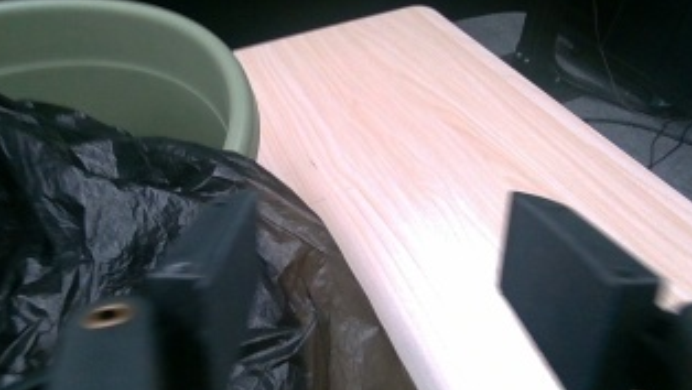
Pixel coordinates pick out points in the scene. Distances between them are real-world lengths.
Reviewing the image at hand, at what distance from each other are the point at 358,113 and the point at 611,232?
0.248 m

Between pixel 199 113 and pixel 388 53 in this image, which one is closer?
pixel 199 113

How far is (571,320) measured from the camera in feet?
0.256

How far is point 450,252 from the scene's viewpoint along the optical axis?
1.194 feet

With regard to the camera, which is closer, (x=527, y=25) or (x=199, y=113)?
(x=199, y=113)

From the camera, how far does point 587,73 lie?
5.133ft

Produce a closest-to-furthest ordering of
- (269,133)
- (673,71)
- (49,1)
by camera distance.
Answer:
(49,1) → (269,133) → (673,71)

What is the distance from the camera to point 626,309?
6.8 centimetres

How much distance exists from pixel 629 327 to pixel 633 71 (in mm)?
1681

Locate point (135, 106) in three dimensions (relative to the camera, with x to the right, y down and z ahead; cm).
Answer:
(-11.0, -4.6, 24.6)

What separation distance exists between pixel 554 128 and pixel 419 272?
219 millimetres

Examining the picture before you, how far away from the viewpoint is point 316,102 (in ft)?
1.624

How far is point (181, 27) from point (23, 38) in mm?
89

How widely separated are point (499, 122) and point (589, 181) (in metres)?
0.101

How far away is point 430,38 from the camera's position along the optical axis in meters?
0.581

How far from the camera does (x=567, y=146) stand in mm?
444

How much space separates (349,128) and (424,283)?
0.598 feet

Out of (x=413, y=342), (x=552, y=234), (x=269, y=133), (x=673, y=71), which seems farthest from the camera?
(x=673, y=71)

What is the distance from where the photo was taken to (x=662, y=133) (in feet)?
4.874

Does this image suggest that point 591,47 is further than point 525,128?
Yes

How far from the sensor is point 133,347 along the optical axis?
0.186 ft

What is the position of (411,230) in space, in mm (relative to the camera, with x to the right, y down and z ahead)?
(51, 28, 379)

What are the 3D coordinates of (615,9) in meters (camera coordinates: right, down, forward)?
(0.789, -0.542, 1.407)
